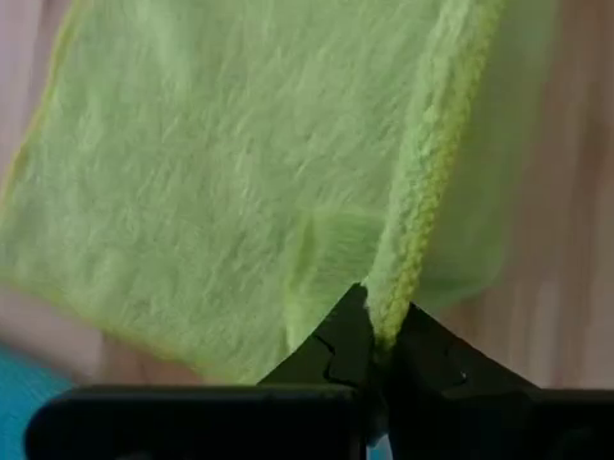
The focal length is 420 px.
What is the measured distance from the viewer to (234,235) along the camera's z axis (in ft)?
0.543

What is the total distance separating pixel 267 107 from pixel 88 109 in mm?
72

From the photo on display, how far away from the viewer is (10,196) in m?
0.175

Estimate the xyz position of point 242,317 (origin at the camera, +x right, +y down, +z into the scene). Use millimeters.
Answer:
(-25, 34, 165)

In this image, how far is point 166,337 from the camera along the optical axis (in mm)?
169

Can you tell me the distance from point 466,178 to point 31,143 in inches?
6.82

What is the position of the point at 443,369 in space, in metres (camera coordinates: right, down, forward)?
(0.021, 0.021, 0.062)

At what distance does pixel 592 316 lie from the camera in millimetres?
150

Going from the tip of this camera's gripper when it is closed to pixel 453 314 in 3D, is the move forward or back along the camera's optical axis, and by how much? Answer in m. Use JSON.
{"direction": "forward", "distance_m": 0.048}

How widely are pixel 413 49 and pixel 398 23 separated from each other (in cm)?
1.2

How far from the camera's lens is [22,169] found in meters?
0.175

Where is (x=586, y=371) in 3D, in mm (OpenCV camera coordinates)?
(108, 55, 150)

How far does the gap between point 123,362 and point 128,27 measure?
0.136 meters

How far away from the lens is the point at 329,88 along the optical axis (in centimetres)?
16.2

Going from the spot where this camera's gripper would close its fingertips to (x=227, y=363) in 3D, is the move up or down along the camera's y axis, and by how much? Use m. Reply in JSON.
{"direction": "down", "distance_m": 0.033}

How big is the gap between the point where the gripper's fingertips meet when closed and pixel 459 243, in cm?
6.3

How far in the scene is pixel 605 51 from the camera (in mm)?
154

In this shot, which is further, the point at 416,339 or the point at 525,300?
the point at 525,300

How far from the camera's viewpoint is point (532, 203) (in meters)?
0.154

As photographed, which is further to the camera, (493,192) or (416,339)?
(493,192)

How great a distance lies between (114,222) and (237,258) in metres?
0.051

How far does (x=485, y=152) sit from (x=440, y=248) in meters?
0.041

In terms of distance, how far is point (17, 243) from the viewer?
6.90 inches

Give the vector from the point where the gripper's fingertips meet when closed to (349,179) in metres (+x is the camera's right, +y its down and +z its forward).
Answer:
(-0.002, -0.039, 0.051)
